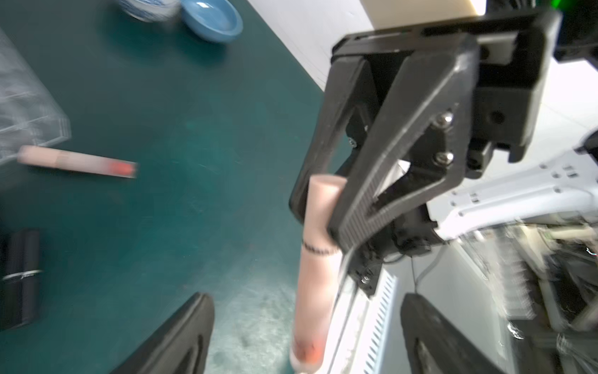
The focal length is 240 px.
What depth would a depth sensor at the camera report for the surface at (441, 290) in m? 0.581
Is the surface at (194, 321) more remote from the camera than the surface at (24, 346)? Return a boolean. false
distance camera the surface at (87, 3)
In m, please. 0.347
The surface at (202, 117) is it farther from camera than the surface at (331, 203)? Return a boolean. true
